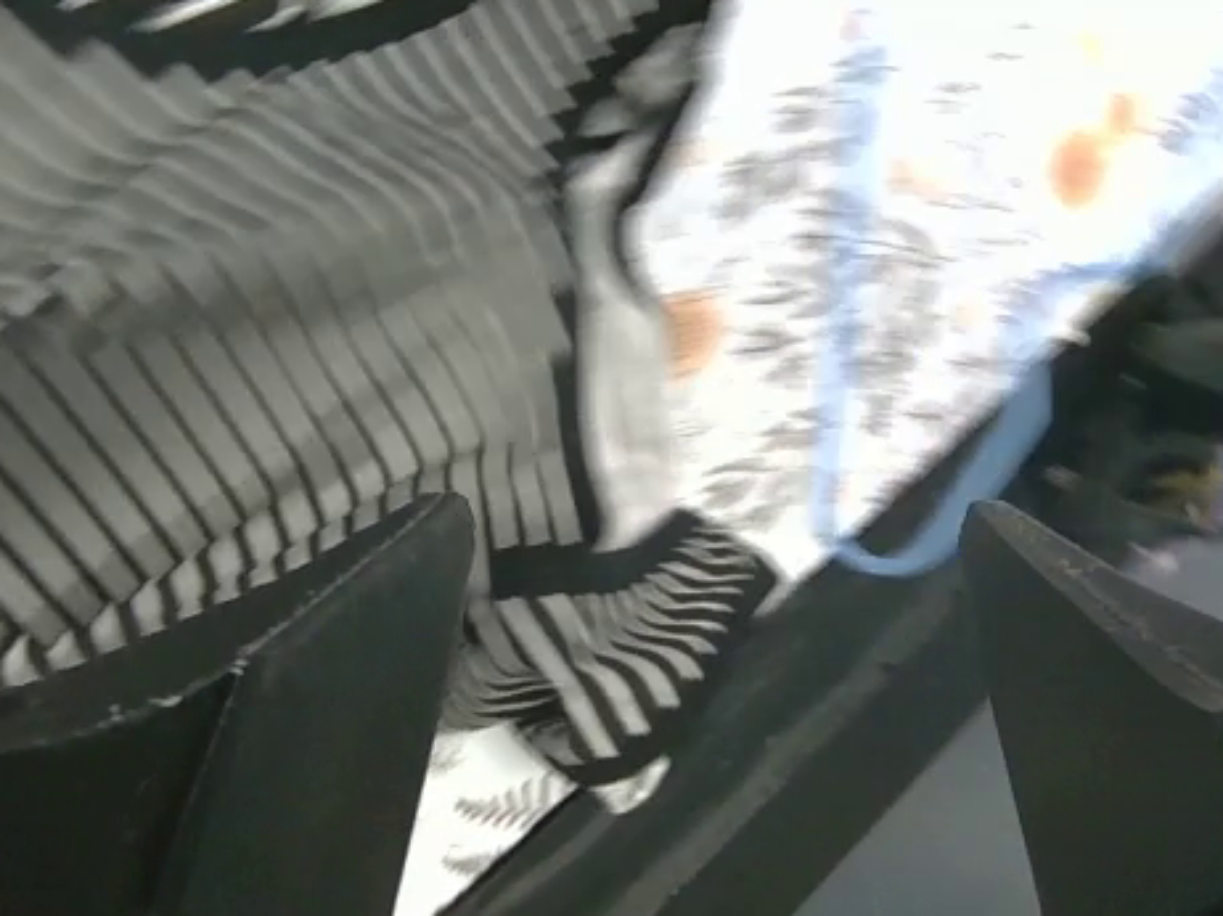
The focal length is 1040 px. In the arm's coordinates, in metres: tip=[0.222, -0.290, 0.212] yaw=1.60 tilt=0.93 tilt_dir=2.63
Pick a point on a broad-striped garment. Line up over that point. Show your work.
Broad-striped garment: at (234, 263)
Spot straight below the gripper: (395, 409)
Error right in the picture ≈ -0.039 m
Error up in the picture ≈ 0.038 m
Picture right, in the arm's axes = (cos(yaw), sin(yaw)) = (cos(1.60), sin(1.60)) = (-0.029, 1.000)
Picture up, in the arm's axes = (-sin(yaw), cos(yaw)) = (-1.000, -0.029)
Move = error right × picture right + error up × picture up = -0.039 × (-0.029, 1.000) + 0.038 × (-1.000, -0.029) = (-0.037, -0.040) m
Goal = tip + move = (0.222, -0.290) + (-0.037, -0.040) = (0.185, -0.330) m
Distance to move = √((-0.037)² + (-0.040)²) = 0.054 m
Lined up to begin with (within 0.02 m)? 0.054 ≥ 0.02, so no
